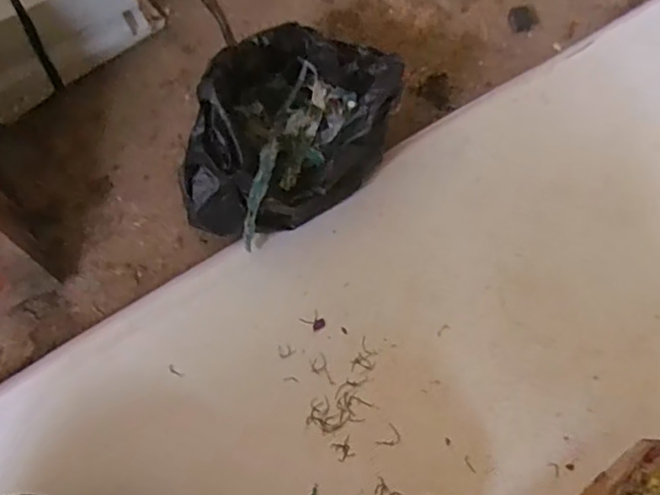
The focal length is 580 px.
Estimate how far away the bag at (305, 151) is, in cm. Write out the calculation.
Opposite edges: (319, 31), (247, 251)
True span ≈ 19.5 cm
Span in the image = sqrt((319 - 247)^2 + (251 - 31)^2) = 231 px
Distance = focal length * true span / span in the image = 580 * 19.5 / 231 = 49.0 cm
